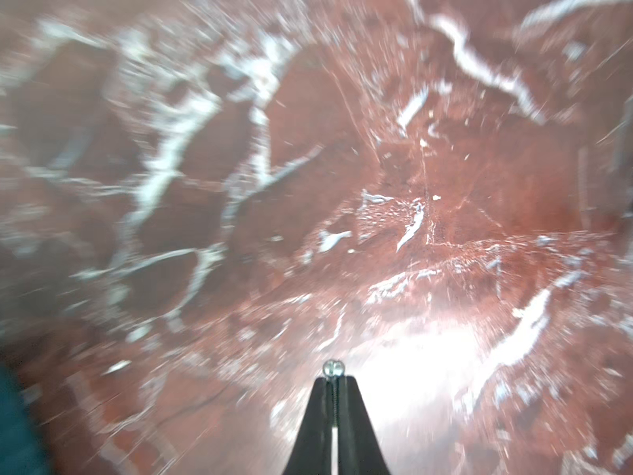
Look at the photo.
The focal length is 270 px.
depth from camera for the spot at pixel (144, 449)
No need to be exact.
roughly 20 cm
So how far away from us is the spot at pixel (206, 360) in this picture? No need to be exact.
roughly 20 cm
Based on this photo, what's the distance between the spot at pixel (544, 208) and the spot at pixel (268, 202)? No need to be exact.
roughly 21 cm
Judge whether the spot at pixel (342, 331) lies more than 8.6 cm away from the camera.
yes
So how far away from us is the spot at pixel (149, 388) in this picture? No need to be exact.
roughly 20 cm
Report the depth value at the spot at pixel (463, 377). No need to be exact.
roughly 19 cm
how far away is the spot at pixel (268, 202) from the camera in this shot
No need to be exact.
roughly 20 cm
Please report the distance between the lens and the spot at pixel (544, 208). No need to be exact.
roughly 19 cm
